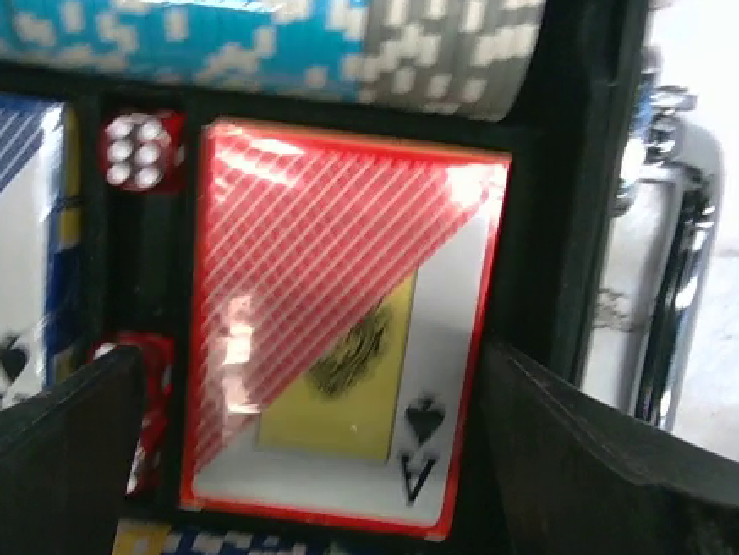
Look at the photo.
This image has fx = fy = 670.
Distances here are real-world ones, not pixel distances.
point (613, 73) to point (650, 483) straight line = 8.7 centimetres
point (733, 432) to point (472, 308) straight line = 9.2 centimetres
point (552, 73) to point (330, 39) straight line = 4.7 centimetres
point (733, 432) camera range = 18.6 centimetres
